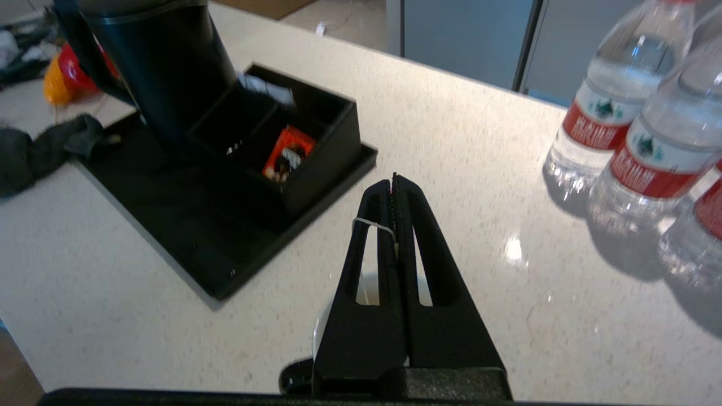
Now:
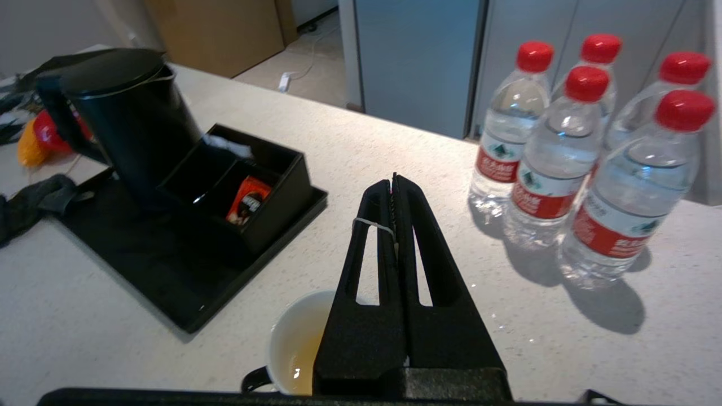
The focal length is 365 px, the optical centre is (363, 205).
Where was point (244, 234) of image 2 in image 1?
[284, 192]
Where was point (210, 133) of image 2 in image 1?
[246, 73]
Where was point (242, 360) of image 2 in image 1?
[277, 336]
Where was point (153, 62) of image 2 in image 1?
out of view
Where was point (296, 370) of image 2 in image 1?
hidden
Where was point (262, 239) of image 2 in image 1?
[302, 200]
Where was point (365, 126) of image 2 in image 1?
[419, 76]
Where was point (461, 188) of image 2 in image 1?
[533, 155]
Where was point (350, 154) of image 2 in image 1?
[401, 108]
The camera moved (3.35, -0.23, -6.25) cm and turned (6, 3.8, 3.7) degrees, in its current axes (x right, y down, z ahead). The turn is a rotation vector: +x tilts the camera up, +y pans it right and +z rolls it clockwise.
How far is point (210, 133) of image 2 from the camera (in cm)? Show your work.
In image 1: (246, 73)
Lens distortion: small
Corrected for the turn = (246, 73) rotated by (-6, -3.8, -3.7) degrees = (216, 121)
Parallax in y = 121 - 133 = -12 px
Pixels from centre = 121 - 205 = -84 px
Depth = (focal length * move down - pixels from centre * move ahead) / parallax = (365 * (-0.23) - (-84) * (-6.25)) / (-12) = (-83.95 - 525) / (-12) = -608.95 / (-12) = 50.7 cm
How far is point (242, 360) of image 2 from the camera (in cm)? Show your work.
In image 1: (277, 336)
Lens distortion: small
Corrected for the turn = (277, 336) rotated by (-6, -3.8, -3.7) degrees = (257, 390)
Parallax in y = 390 - 360 = 30 px
Pixels from centre = 390 - 205 = 185 px
Depth = (focal length * move down - pixels from centre * move ahead) / parallax = (365 * (-0.23) - 185 * (-6.25)) / 30 = (-83.95 - (-1156.25)) / 30 = 1072.3 / 30 = 35.7 cm
